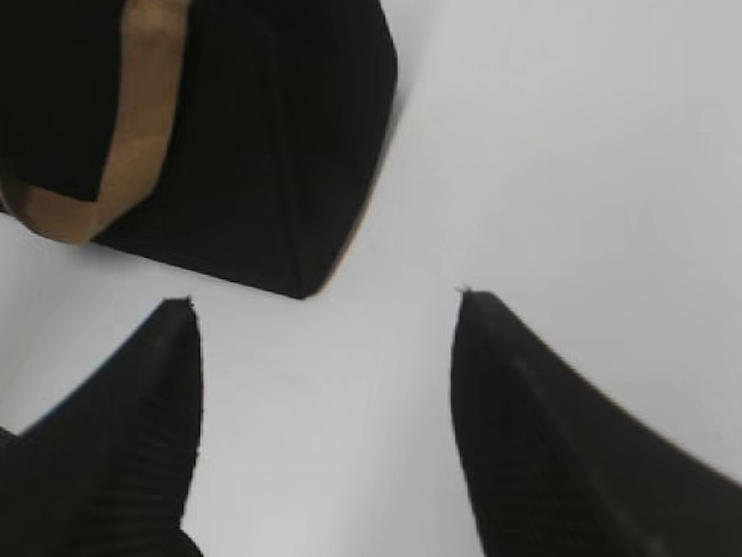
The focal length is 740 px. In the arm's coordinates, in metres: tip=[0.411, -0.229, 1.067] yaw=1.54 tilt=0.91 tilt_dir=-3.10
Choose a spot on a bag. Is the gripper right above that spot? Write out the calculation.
Bag: pixel (138, 64)
Going straight down, the gripper lands at: (368, 511)
Offset right in the picture: about -0.087 m
Offset up in the picture: about 0.164 m
Picture right, in the arm's axes = (cos(yaw), sin(yaw)) = (cos(1.54), sin(1.54)) = (0.031, 1.000)
Picture up, in the arm's axes = (-sin(yaw), cos(yaw)) = (-1.000, 0.031)
Move = offset right * picture right + offset up * picture up = -0.087 * (0.031, 1.000) + 0.164 * (-1.000, 0.031) = (-0.167, -0.082) m
New position = tip + move = (0.411, -0.229) + (-0.167, -0.082) = (0.244, -0.311) m
Length of the move = sqrt((-0.167)^2 + (-0.082)^2) = 0.186 m
Lined up (within 0.02 m)? 0.186 >= 0.02, so no
